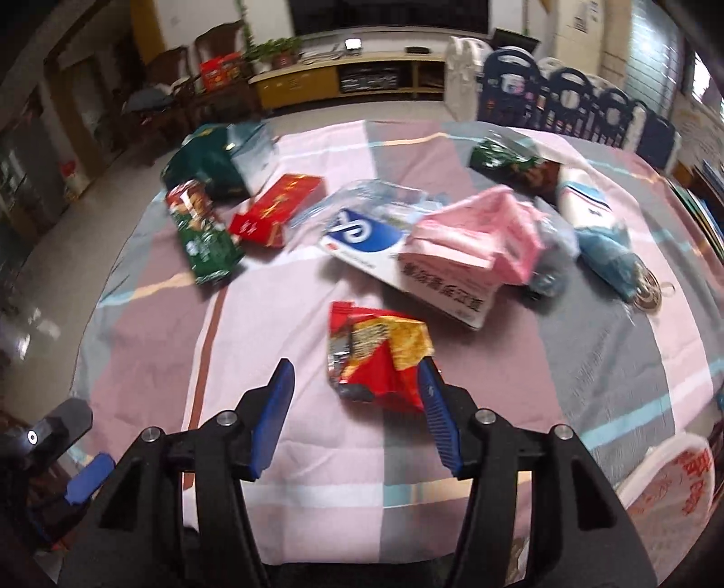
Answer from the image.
Prompt: Work out how far the green snack bag seen at (203, 230) is from the camera's viewpoint. Use m.
Response: Looks like 0.245 metres.

Prompt: How far from the pink wrapper seen at (475, 239) is the striped tablecloth seen at (271, 316) in m?
Response: About 0.159 metres apart.

Prompt: The point at (431, 74) farther than the point at (478, 181) by in m?
Response: 1.311 metres, approximately.

Prompt: What's the 3D distance the green snack bag seen at (203, 230) to the red box seen at (276, 210) in m?
Response: Estimated: 0.078 metres.

Prompt: Say the depth of the striped tablecloth seen at (271, 316). Use m.
Response: Depth: 0.212 metres.

Prompt: Compute the depth of the dark green bag seen at (212, 158) in camera coordinates. Use m.
Response: I'd say 0.281 metres.

